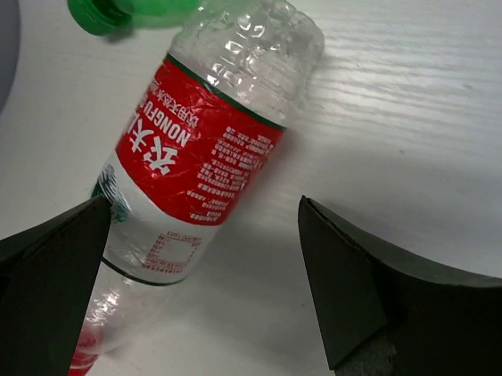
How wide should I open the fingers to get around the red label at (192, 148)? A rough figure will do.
approx. 5 centimetres
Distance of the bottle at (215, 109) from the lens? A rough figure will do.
approx. 13 centimetres
